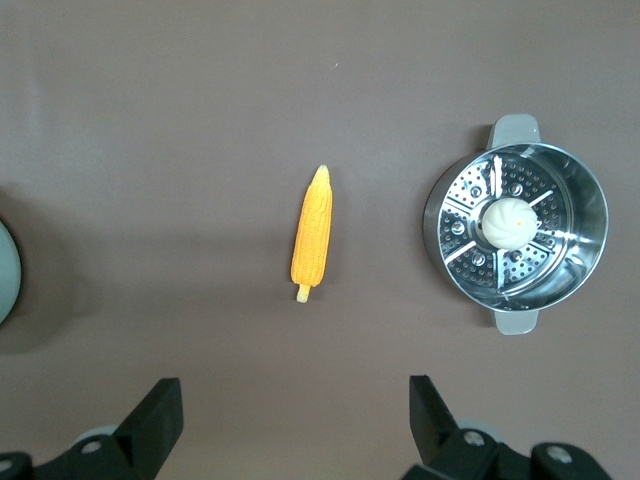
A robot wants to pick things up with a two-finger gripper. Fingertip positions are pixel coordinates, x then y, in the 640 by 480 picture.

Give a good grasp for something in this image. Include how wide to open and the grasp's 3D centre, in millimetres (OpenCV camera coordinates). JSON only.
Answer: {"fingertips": [[499, 252], [513, 194]], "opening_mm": 90, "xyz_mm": [277, -27, 580]}

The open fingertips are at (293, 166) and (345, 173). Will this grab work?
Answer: No

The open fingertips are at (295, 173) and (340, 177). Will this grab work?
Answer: No

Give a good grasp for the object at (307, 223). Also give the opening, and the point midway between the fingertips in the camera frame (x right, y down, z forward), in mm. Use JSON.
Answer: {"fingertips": [[291, 231], [335, 238]], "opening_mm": 68, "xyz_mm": [-14, -10, 589]}

